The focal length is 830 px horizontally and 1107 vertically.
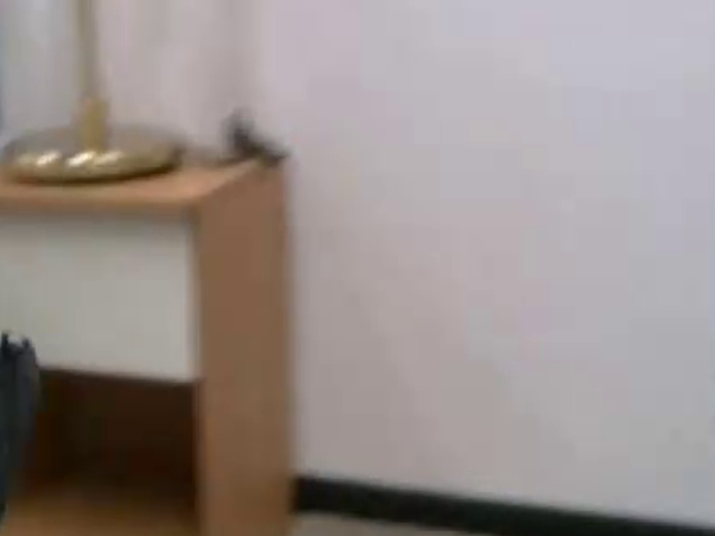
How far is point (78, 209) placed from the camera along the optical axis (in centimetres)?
92.1

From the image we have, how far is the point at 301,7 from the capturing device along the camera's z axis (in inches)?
46.52

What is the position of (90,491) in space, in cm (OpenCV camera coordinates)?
(-40.1, 25.0, 118.3)

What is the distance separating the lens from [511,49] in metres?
1.122

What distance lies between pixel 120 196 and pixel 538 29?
0.565 metres

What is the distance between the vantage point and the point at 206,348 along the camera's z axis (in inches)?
36.73

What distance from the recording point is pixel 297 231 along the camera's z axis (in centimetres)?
122.5

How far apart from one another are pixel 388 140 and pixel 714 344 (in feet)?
1.585

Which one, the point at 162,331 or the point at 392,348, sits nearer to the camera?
the point at 162,331

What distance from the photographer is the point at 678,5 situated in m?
1.067

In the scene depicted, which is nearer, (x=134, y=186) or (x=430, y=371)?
(x=134, y=186)

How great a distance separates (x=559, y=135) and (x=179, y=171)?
50.2 cm

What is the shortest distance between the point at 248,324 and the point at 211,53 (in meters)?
0.342

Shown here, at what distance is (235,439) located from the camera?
1.022 m

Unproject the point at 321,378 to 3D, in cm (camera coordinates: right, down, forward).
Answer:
(-5.7, 12.8, 124.6)

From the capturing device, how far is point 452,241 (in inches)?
46.24

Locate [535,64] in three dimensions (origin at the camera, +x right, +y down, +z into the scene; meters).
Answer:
(0.232, -0.199, 1.118)

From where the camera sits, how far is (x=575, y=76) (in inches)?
43.58

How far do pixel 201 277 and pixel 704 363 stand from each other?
675 mm

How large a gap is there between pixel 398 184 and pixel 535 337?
25.2cm
